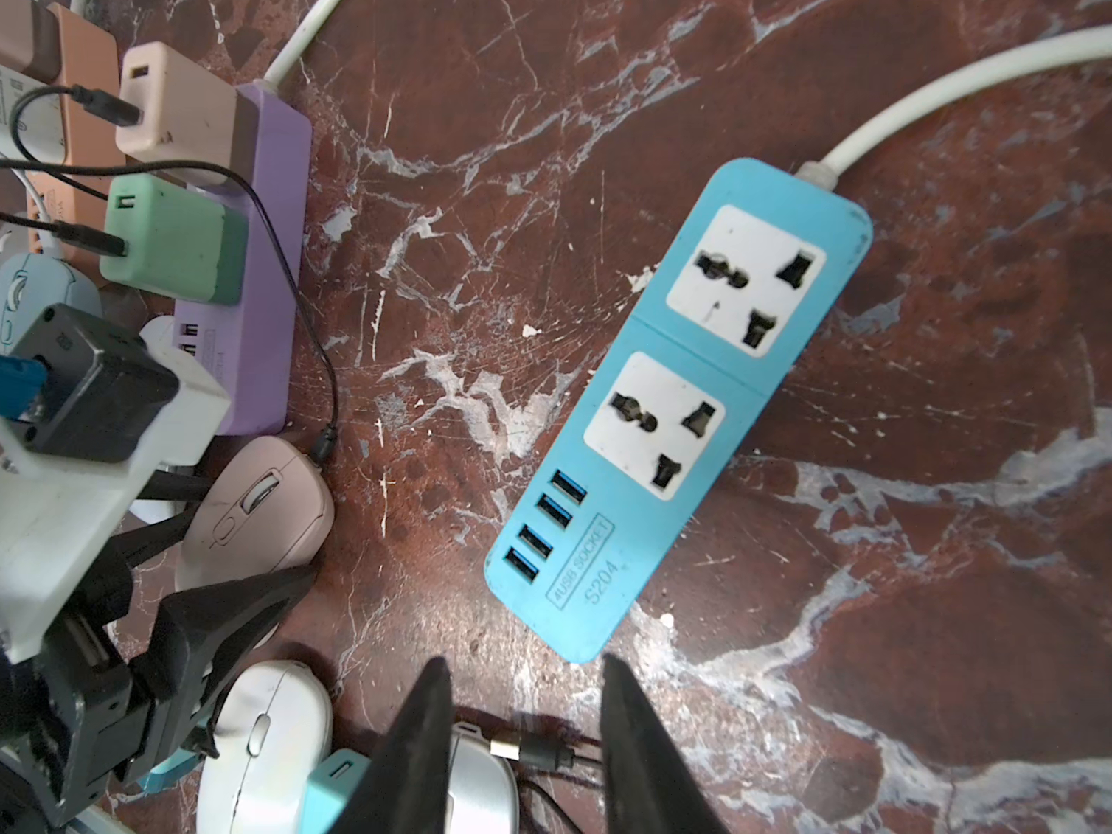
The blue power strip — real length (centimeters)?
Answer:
15.9
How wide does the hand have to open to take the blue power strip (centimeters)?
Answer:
4.8
